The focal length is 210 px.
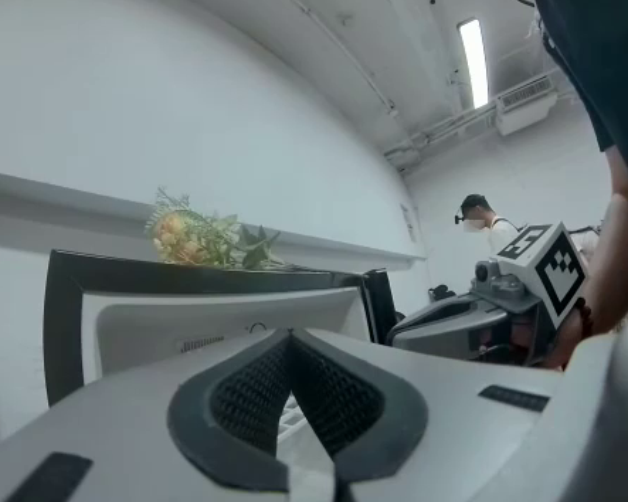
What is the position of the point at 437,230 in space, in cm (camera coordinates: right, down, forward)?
(192.6, -28.4, 312.6)

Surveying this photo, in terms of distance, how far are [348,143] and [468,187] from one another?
2.27 metres

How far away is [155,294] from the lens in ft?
0.38

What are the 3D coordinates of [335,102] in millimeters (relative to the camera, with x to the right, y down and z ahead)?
(257, -1569, 1961)

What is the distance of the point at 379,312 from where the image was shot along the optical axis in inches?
15.09

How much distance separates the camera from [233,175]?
792 millimetres

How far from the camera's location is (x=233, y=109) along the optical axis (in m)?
0.86

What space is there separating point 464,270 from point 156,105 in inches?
146.31

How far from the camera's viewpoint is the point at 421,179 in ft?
10.81

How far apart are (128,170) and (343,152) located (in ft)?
5.41

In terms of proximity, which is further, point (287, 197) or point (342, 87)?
point (342, 87)

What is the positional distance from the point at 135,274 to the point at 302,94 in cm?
192.3

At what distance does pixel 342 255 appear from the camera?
1473mm

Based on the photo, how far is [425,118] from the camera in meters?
2.46

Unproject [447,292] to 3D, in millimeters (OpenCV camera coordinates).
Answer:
(1895, 625, 2843)

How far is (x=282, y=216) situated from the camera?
969 millimetres

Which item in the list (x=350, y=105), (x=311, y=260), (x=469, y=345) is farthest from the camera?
(x=350, y=105)

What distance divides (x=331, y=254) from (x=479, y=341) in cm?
121.9

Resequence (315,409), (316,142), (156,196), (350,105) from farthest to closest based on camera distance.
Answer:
(350,105) → (316,142) → (156,196) → (315,409)

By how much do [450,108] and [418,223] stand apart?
1.77 meters

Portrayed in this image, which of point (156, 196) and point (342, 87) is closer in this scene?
point (156, 196)

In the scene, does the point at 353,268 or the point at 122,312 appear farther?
the point at 353,268

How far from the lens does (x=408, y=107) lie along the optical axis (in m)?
2.25
